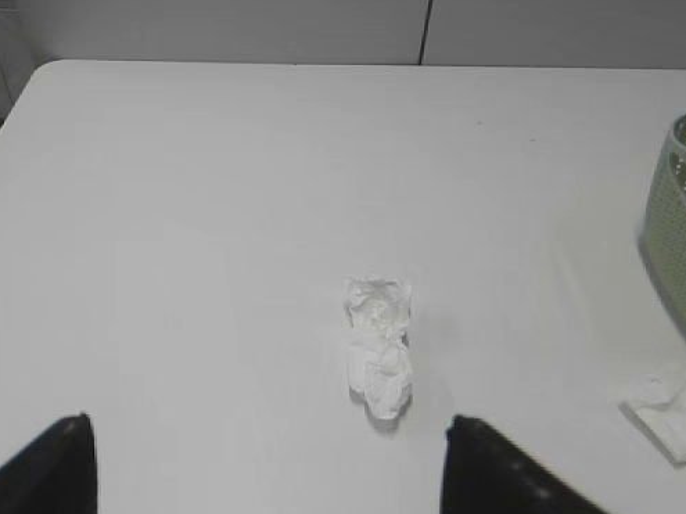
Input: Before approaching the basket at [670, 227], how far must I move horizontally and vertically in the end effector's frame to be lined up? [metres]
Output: Right by 0.266 m and down by 0.047 m
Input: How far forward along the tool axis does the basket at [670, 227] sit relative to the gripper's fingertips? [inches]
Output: Around 13.2 in
